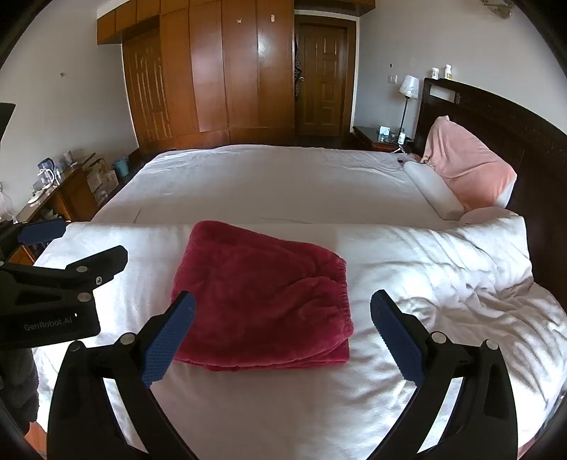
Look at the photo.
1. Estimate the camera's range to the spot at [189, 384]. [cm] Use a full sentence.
In camera coordinates, the spot at [189, 384] has a depth of 28.4 centimetres.
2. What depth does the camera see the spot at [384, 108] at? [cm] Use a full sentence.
The spot at [384, 108] has a depth from the camera of 151.9 centimetres.
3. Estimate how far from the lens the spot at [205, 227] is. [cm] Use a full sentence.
Looking through the camera, the spot at [205, 227] is about 43.1 centimetres away.
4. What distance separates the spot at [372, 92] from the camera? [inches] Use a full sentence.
The depth of the spot at [372, 92] is 63.5 inches.
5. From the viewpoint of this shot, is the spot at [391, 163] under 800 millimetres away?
Nope.
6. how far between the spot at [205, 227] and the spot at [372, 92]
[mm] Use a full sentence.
The spot at [205, 227] and the spot at [372, 92] are 2022 millimetres apart.
